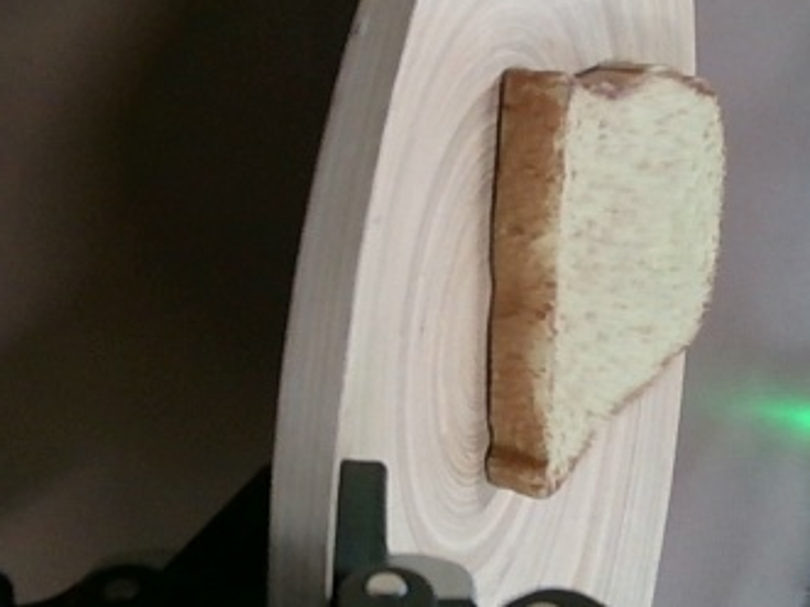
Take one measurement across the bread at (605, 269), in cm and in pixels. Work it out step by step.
True size ≈ 10.2 cm
Edges: (602, 421), (611, 66)
Size in pixels = √((611 - 602)² + (421 - 66)²) = 355 px
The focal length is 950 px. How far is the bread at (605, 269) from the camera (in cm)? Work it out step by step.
Distance = focal length · true size / size in pixels = 950 · 10.2 / 355 = 27.3 cm
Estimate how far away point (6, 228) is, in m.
0.176
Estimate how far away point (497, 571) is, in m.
0.256
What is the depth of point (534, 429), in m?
0.243
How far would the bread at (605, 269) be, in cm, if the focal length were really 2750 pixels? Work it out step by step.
Distance = focal length · true size / size in pixels = 2750 · 10.2 / 355 = 79.0 cm
